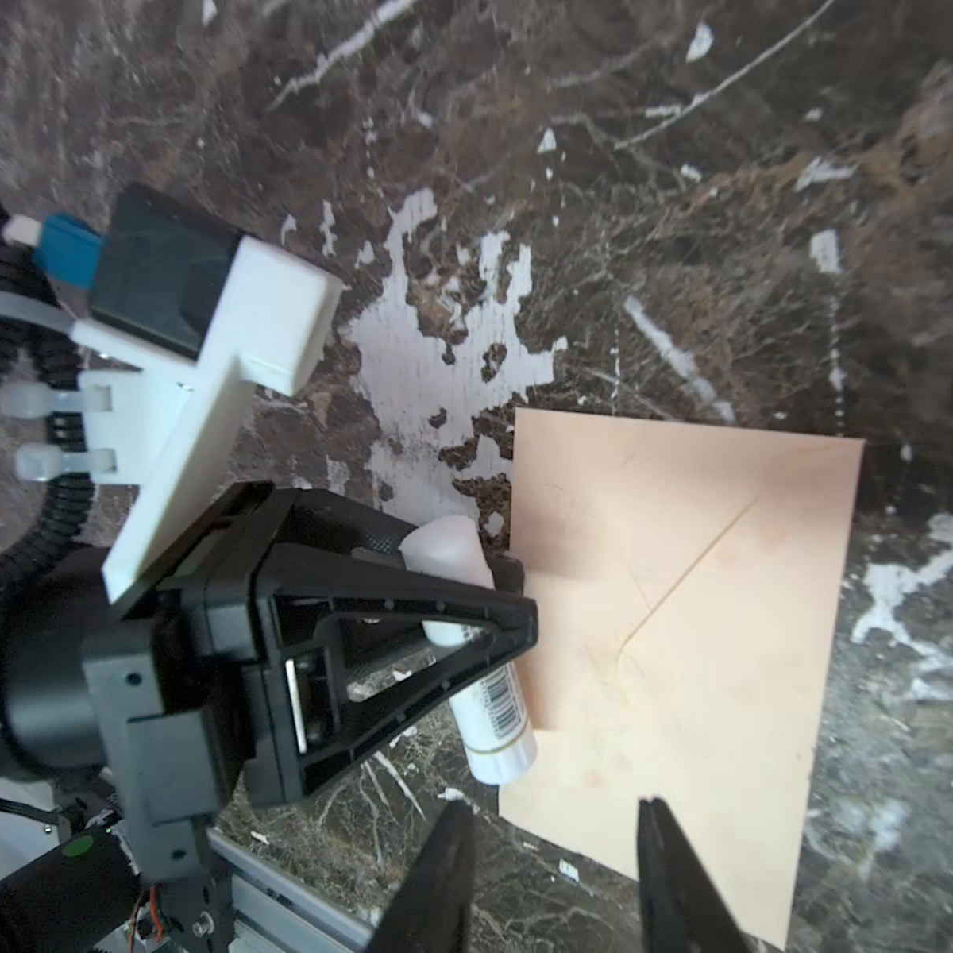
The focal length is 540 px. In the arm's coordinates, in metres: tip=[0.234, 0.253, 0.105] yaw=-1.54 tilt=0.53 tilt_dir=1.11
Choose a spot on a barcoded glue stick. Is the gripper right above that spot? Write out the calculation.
Barcoded glue stick: pixel (499, 716)
Where the gripper would land: (677, 579)
Error right in the image ≈ -0.051 m
Error up in the image ≈ -0.044 m
Image right, in the arm's axes = (cos(yaw), sin(yaw)) = (cos(-1.54), sin(-1.54)) = (0.031, -1.000)
Image up, in the arm's axes = (-sin(yaw), cos(yaw)) = (1.000, 0.031)
Move = error right · image right + error up · image up = -0.051 · (0.031, -1.000) + (-0.044) · (1.000, 0.031) = (-0.046, 0.050) m
Goal = tip + move = (0.234, 0.253) + (-0.046, 0.050) = (0.188, 0.303) m
Distance to move = √((-0.046)² + 0.050²) = 0.068 m
Lined up (within 0.02 m)? 0.068 ≥ 0.02, so no
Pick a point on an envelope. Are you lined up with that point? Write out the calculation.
Envelope: pixel (685, 617)
Where the gripper would land: (677, 579)
Error right in the image ≈ 0.003 m
Error up in the image ≈ -0.012 m
Image right, in the arm's axes = (cos(yaw), sin(yaw)) = (cos(-1.54), sin(-1.54)) = (0.031, -1.000)
Image up, in the arm's axes = (-sin(yaw), cos(yaw)) = (1.000, 0.031)
Move = error right · image right + error up · image up = 0.003 · (0.031, -1.000) + (-0.012) · (1.000, 0.031) = (-0.012, -0.003) m
Goal = tip + move = (0.234, 0.253) + (-0.012, -0.003) = (0.222, 0.250) m
Distance to move = √((-0.012)² + (-0.003)²) = 0.012 m
Lined up (within 0.02 m)? 0.012 < 0.02, so yes
